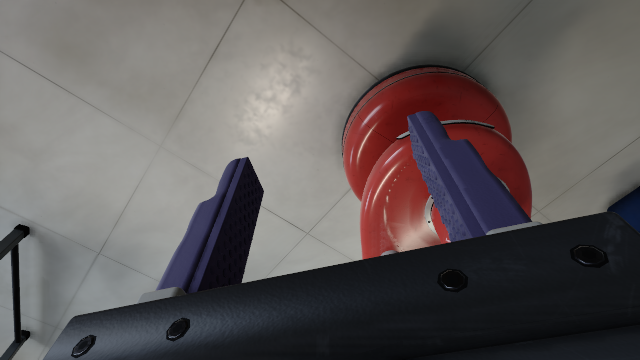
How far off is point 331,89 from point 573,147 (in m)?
0.807

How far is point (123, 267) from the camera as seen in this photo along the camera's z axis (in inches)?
56.43

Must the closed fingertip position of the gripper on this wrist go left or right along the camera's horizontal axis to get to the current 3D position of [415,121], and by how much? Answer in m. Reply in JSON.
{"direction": "right", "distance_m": 0.032}

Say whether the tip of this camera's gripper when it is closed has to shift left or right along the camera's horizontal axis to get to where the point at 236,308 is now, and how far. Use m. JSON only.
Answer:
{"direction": "left", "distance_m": 0.020}

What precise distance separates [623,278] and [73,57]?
1.270 meters

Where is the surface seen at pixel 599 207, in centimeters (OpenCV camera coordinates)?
(100.0, 9.8, 123.8)

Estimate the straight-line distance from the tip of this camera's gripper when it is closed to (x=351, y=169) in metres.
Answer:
0.846

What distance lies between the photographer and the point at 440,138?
0.119 metres

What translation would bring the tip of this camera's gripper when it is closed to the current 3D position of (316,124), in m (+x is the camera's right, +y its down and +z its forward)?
(-0.016, -0.165, 0.942)

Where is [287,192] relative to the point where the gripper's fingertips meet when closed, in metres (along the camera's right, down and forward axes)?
(-0.120, 0.055, 1.076)

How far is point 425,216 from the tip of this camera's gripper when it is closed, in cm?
59.1

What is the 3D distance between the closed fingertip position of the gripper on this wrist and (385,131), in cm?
79.6

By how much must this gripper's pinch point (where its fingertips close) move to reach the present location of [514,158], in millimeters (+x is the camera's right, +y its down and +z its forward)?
(354, -29, 486)

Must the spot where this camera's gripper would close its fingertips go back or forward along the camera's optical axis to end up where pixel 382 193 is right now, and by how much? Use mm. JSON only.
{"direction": "forward", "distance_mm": 527}

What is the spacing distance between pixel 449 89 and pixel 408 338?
2.977ft

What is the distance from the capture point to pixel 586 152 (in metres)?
1.128

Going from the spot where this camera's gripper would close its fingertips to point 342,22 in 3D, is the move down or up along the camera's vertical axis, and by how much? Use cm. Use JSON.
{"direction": "up", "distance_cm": 41.8}

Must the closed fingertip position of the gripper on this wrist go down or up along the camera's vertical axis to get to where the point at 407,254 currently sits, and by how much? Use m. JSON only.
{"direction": "down", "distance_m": 0.024}

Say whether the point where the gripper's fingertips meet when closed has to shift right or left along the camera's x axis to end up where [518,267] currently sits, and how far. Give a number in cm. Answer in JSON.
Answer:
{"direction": "right", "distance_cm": 2.7}

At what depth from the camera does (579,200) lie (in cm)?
122.4
